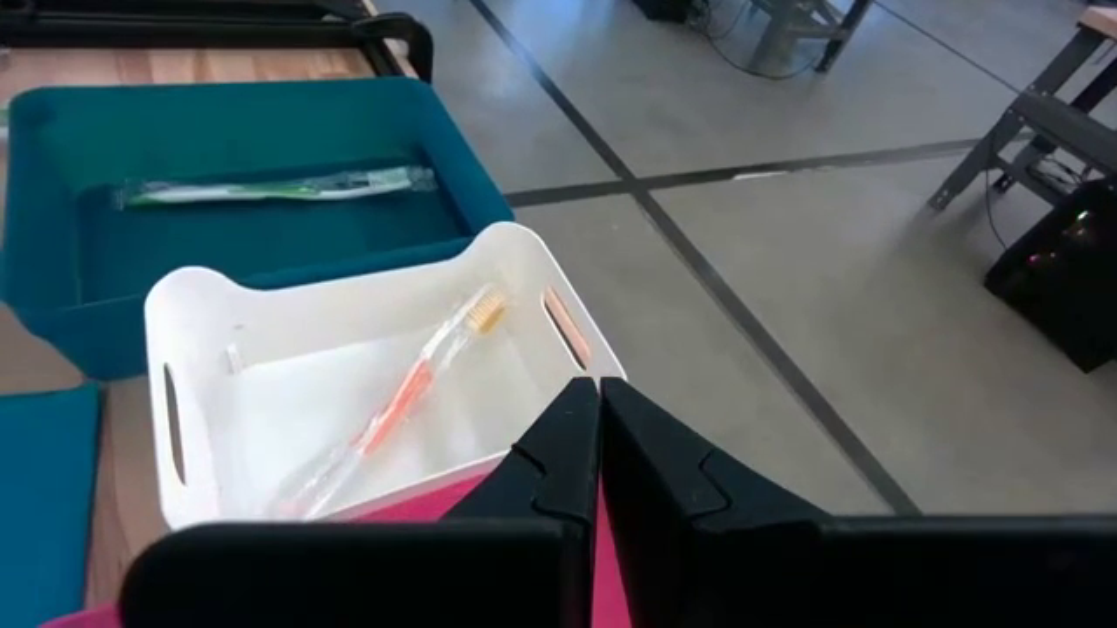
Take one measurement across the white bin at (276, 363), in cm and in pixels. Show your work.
Physical size ≈ 20.0 cm
Edge pixels: (152, 408), (607, 343)
Size in pixels = √((607 − 152)² + (408 − 343)²) = 460 px
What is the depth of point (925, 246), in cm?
231.8
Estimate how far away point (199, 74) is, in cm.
49.8
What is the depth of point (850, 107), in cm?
310.4
